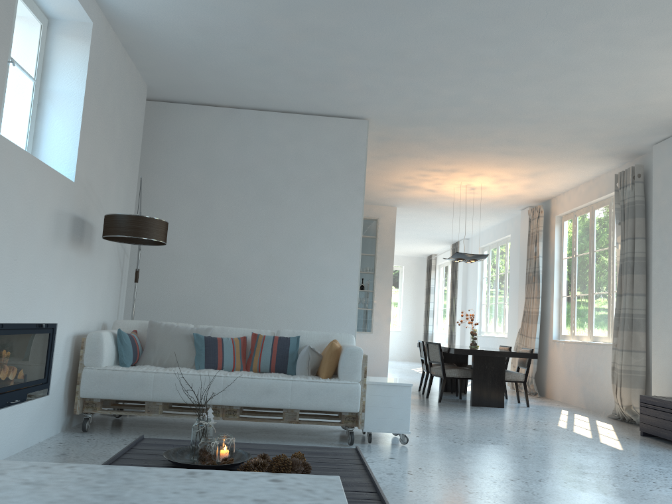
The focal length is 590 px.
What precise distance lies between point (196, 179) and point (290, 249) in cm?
126

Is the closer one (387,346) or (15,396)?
(15,396)

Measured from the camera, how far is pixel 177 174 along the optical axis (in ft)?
20.7

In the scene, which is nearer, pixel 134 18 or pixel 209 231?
pixel 134 18

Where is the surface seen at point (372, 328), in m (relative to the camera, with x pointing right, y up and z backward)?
(0.67, -1.41, -10.84)

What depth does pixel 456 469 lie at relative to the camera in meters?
3.97

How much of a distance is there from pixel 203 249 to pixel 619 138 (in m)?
4.81

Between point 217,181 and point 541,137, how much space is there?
3.73 meters

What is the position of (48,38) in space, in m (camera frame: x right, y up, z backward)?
(-2.14, 1.59, -4.41)

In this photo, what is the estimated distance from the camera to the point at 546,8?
417cm

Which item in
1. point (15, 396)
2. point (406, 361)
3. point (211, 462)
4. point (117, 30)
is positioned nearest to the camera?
point (211, 462)

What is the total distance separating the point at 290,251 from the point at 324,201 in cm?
66

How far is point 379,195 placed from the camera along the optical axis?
10323 millimetres

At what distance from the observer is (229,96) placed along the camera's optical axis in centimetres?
619

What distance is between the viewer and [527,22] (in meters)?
4.37

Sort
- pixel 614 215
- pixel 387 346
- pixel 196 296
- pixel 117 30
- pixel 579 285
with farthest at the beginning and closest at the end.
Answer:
pixel 387 346
pixel 579 285
pixel 614 215
pixel 196 296
pixel 117 30

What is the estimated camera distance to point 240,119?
6.44 metres

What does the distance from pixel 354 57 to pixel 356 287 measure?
7.84 feet

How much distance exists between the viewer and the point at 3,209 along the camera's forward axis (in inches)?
130

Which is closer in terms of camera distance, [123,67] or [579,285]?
[123,67]

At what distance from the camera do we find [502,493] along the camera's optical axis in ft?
11.2

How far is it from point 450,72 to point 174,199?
311 cm

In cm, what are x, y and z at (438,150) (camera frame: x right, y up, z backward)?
(131, 130, -756)
